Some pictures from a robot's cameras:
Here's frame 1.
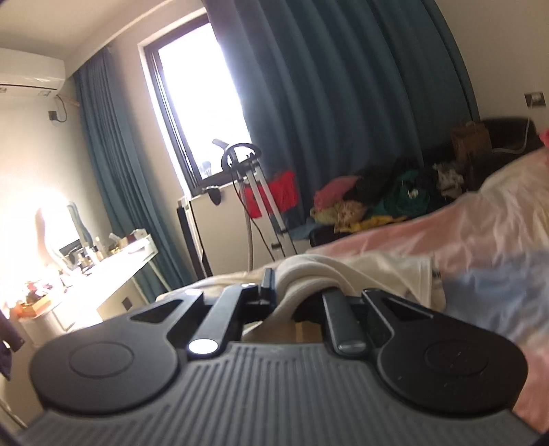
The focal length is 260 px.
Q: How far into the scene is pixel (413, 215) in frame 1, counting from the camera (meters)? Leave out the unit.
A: 1.14
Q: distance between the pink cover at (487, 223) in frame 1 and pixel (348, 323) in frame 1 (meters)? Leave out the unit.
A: 0.70
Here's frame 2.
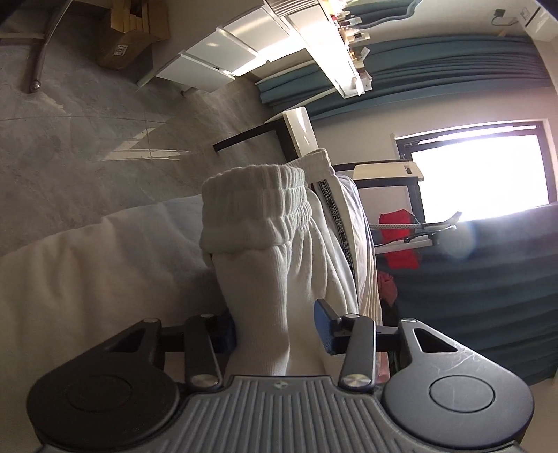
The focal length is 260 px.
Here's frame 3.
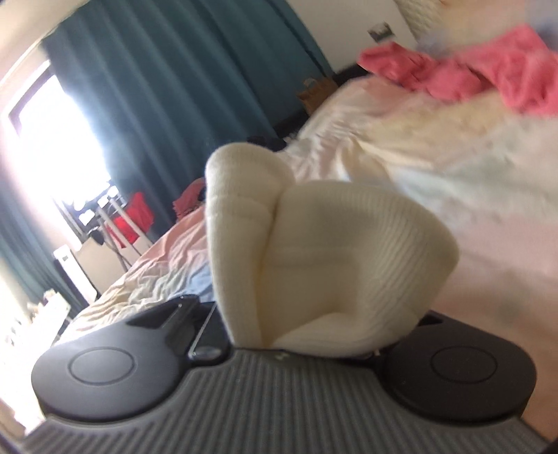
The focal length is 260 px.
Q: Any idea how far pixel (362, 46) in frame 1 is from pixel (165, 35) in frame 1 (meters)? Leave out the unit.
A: 1.62
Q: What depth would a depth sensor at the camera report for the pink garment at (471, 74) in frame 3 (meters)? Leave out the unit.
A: 0.40
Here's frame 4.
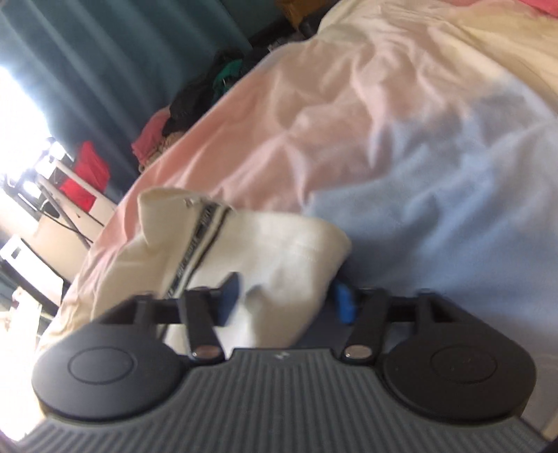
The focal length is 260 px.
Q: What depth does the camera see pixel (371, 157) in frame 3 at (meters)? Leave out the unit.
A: 0.47
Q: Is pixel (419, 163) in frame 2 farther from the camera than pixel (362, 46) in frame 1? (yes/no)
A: yes
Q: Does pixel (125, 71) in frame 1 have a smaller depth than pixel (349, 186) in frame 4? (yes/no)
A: no
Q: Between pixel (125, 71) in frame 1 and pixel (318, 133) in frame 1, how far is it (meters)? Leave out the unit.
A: 1.72
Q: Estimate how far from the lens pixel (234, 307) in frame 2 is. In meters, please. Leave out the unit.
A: 0.11
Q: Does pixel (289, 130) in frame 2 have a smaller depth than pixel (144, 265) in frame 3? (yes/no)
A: no
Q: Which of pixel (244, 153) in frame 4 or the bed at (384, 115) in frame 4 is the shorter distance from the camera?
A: bed at (384, 115) in frame 4
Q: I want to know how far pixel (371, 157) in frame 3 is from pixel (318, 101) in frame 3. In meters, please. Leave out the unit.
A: 1.17
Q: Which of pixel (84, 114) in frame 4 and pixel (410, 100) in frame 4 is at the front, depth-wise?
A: pixel (410, 100) in frame 4
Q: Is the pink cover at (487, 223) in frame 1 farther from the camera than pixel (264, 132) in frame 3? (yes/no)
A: no
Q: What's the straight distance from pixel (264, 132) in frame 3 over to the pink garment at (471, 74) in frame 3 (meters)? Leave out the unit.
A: 1.50
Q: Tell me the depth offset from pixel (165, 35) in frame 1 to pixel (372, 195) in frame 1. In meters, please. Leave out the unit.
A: -0.33
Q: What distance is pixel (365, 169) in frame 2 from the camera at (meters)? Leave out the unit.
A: 1.39
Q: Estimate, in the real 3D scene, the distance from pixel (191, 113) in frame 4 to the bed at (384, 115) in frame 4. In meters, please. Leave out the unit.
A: 0.91
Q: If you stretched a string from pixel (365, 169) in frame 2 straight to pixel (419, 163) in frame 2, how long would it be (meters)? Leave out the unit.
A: 0.79
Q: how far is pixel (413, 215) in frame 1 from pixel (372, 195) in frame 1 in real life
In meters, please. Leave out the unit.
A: 0.26
